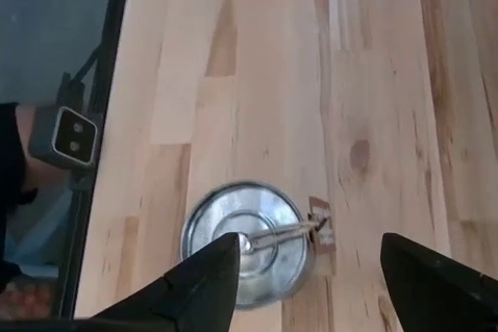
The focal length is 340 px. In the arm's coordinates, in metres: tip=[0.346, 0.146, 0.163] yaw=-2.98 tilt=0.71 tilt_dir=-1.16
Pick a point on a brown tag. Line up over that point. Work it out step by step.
Brown tag: pixel (321, 209)
Where the gripper would land: (341, 277)
Error right in the image ≈ -0.014 m
Error up in the image ≈ 0.055 m
Image right, in the arm's axes = (cos(yaw), sin(yaw)) = (cos(-2.98), sin(-2.98)) = (-0.987, -0.161)
Image up, in the arm's axes = (-sin(yaw), cos(yaw)) = (0.161, -0.987)
Move = error right * image right + error up * image up = -0.014 * (-0.987, -0.161) + 0.055 * (0.161, -0.987) = (0.023, -0.052) m
New position = tip + move = (0.346, 0.146) + (0.023, -0.052) = (0.369, 0.094) m
Distance to move = sqrt(0.023^2 + (-0.052)^2) = 0.057 m
Lined up to begin with (within 0.02 m)? 0.057 >= 0.02, so no
